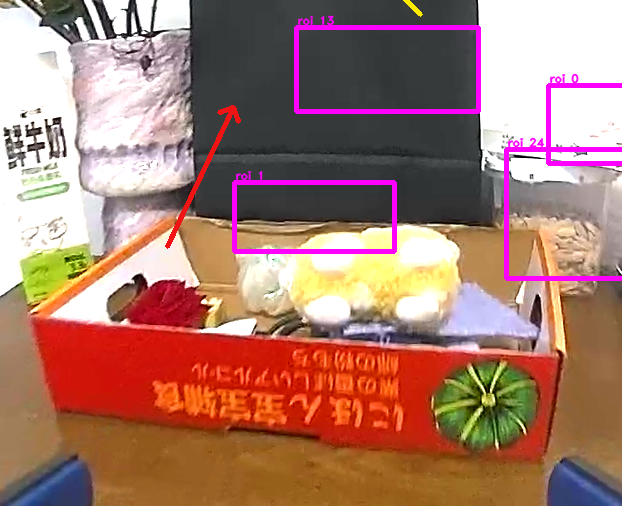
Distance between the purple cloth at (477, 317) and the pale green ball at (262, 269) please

7.3 inches.

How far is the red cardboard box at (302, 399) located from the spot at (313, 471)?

1.6 inches.

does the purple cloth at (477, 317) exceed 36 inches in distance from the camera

No.

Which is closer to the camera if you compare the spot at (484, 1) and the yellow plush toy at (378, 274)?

The yellow plush toy at (378, 274).

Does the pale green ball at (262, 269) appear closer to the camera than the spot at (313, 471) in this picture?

No.

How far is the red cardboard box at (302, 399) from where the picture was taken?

15.5 inches.

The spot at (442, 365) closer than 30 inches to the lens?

Yes.

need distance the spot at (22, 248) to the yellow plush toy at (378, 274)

15.1 inches.

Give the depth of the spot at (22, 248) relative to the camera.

24.5 inches.

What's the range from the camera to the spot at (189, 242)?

25.0 inches.

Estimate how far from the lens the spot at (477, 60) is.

20.9 inches.

